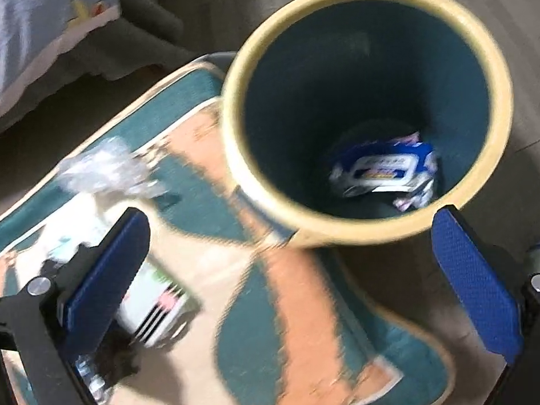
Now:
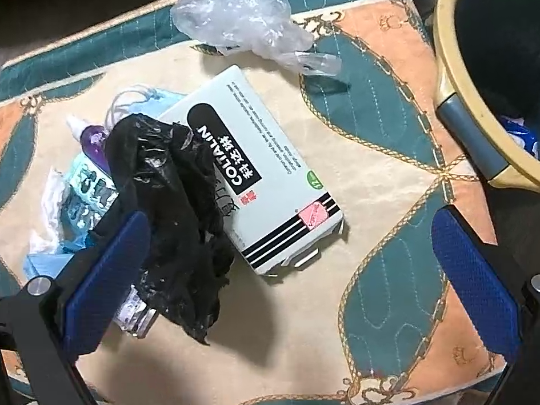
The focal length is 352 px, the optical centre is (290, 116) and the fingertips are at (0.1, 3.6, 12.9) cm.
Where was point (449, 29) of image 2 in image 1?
[227, 131]
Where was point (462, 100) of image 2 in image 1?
[246, 188]
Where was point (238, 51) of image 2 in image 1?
[109, 191]
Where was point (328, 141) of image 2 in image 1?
[174, 243]
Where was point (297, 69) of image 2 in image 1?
[143, 195]
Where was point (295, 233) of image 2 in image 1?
[160, 315]
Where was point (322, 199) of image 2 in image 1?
[169, 289]
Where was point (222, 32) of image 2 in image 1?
[92, 183]
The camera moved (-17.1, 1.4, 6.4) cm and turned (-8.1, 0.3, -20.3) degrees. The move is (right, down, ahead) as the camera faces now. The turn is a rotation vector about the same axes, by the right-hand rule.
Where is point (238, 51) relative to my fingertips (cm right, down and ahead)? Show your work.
In image 1: (109, 191)
Lens distortion: too large to triangulate
Estimated depth ≈ 28.9 cm
Right of the camera = (x − centre x) × depth ÷ focal length = (238 − 290) × 28.9 ÷ 352 = -4.3 cm
Down from the camera = (y − centre y) × depth ÷ focal length = (51 − 116) × 28.9 ÷ 352 = -5.3 cm
From the fingertips = (right, down, depth) − fingertips = (-4.3, -5.3, 28.9) − (0.1, 3.6, 12.9) = (-4.4, -8.9, 16.0) cm
Would the fingertips close on that exact spot? no
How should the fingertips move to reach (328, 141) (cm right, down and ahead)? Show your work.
In image 1: (174, 243)
Lens distortion: too large to triangulate
Estimated depth ≈ 26.2 cm
Right of the camera = (x − centre x) × depth ÷ focal length = (328 − 290) × 26.2 ÷ 352 = 2.8 cm
Down from the camera = (y − centre y) × depth ÷ focal length = (141 − 116) × 26.2 ÷ 352 = 1.9 cm
From the fingertips = (right, down, depth) − fingertips = (2.8, 1.9, 26.2) − (0.1, 3.6, 12.9) = (2.7, -1.7, 13.3) cm
Would the fingertips close on that exact spot? no
